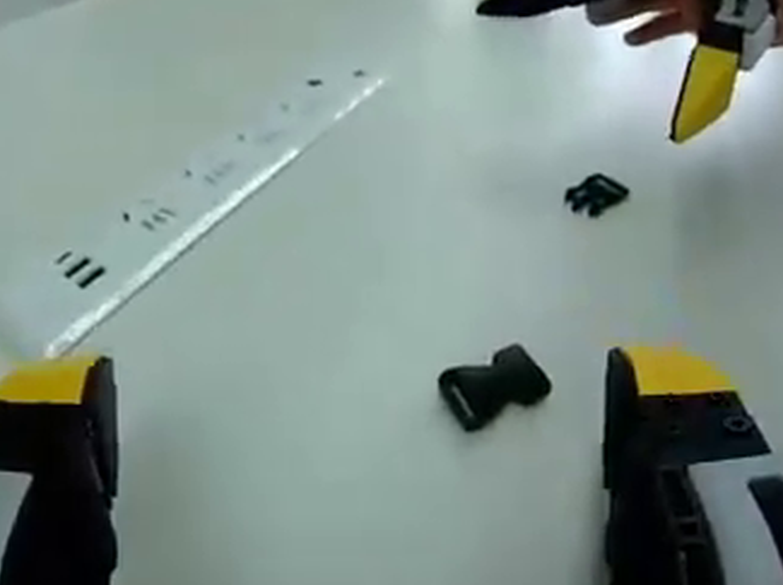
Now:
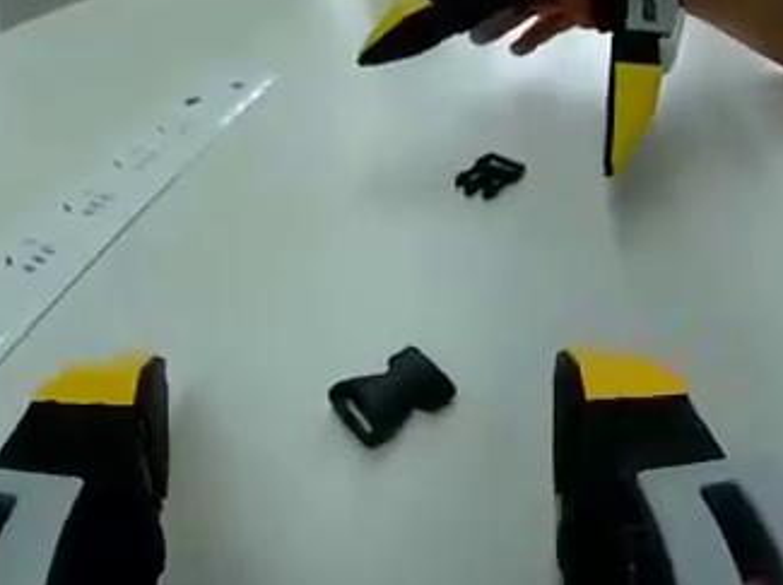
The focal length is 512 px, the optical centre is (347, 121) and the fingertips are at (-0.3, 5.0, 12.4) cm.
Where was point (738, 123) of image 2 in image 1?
out of view
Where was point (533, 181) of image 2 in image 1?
[635, 205]
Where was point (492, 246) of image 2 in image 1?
[594, 261]
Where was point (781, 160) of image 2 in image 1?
out of view
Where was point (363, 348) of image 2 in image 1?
[470, 341]
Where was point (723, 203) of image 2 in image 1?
out of view
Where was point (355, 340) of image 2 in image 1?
[463, 333]
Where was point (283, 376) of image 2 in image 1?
[394, 359]
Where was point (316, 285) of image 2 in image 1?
[430, 277]
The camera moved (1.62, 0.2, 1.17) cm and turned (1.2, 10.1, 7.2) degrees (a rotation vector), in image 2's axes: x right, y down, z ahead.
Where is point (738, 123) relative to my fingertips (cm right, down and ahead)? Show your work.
Same point in image 1: out of view, so can't triangulate
Depth ≈ 23.9 cm
Right of the camera ≈ 23.3 cm
Down from the camera ≈ 0.1 cm
Offset = (right, down, depth) - fingertips = (23.3, 0.1, 23.9) - (-0.3, 5.0, 12.4) = (23.6, -4.9, 11.5) cm
Between the fingers? no
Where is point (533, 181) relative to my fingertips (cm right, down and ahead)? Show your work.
Same point in image 1: (635, 205)
Lens distortion: too large to triangulate
Depth ≈ 21.0 cm
Right of the camera ≈ 8.1 cm
Down from the camera ≈ 2.6 cm
Offset = (right, down, depth) - fingertips = (8.1, 2.6, 21.0) - (-0.3, 5.0, 12.4) = (8.4, -2.4, 8.6) cm
Between the fingers? no
